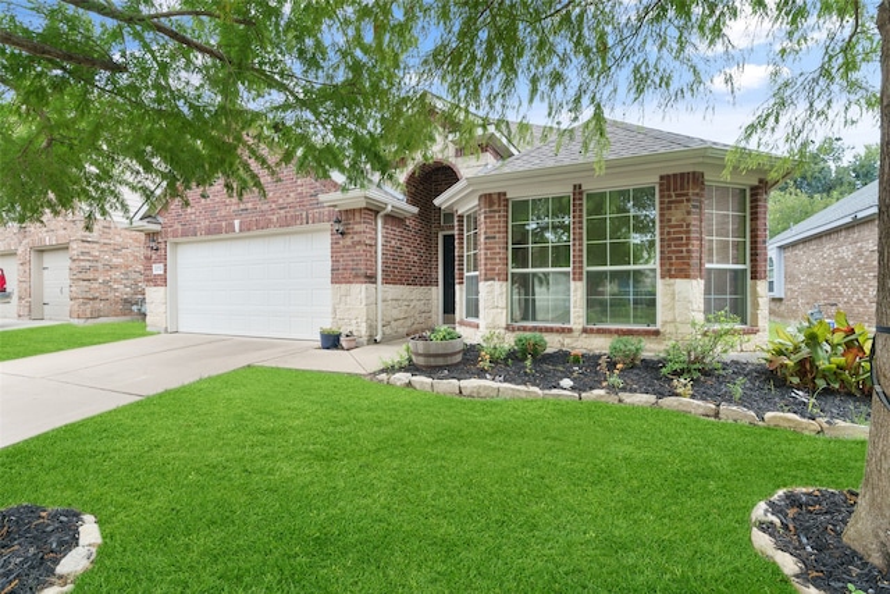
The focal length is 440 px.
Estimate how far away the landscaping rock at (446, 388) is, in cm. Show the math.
Opposite edges: (432, 387), (459, 387)
Actual size: about 34.5 cm
Size in pixels = 459 - 432 = 27 px
Distance = focal length * actual size / size in pixels = 440 * 34.5 / 27 = 562.2 cm
